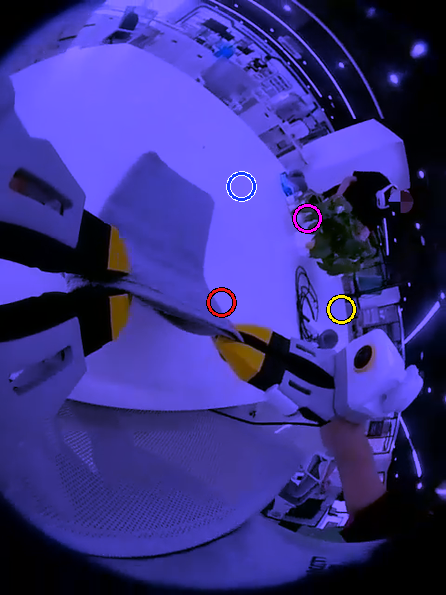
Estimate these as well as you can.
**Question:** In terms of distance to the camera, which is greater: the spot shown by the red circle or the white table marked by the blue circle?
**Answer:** the white table marked by the blue circle

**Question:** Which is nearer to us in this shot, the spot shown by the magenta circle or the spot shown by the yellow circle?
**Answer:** the spot shown by the magenta circle

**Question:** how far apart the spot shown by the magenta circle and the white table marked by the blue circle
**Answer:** 0.314 m

